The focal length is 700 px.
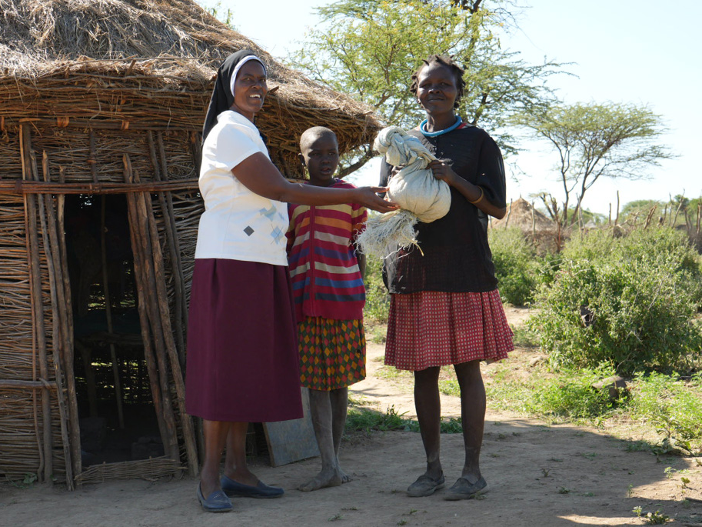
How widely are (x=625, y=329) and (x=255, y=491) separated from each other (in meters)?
4.22

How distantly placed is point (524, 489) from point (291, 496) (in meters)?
1.18

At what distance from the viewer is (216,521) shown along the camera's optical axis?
3142 millimetres

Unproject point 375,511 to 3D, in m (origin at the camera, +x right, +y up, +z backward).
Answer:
(0.11, -1.15, -3.26)

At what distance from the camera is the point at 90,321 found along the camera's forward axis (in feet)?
18.5

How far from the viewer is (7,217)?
3865 mm

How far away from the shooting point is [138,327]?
18.2 feet

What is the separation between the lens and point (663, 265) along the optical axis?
7.19 m

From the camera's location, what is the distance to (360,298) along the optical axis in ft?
12.3

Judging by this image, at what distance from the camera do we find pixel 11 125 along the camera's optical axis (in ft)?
12.5

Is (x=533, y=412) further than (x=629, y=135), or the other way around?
(x=629, y=135)

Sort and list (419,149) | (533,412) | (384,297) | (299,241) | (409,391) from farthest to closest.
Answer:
(384,297) > (409,391) > (533,412) > (299,241) > (419,149)

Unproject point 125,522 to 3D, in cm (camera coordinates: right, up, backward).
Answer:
(-104, -120, -323)

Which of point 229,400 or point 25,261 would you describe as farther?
point 25,261

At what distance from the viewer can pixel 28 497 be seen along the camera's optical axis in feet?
12.0

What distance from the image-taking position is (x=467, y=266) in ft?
10.8

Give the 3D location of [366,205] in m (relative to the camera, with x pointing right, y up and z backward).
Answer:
(0.07, 0.26, -3.16)

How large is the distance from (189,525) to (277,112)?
236cm

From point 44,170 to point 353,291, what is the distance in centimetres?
183

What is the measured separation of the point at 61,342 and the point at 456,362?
215 cm

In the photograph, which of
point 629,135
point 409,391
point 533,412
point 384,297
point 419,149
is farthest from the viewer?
point 629,135

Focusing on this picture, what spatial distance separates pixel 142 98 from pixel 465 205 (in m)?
1.90

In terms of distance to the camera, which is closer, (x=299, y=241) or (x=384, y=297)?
(x=299, y=241)
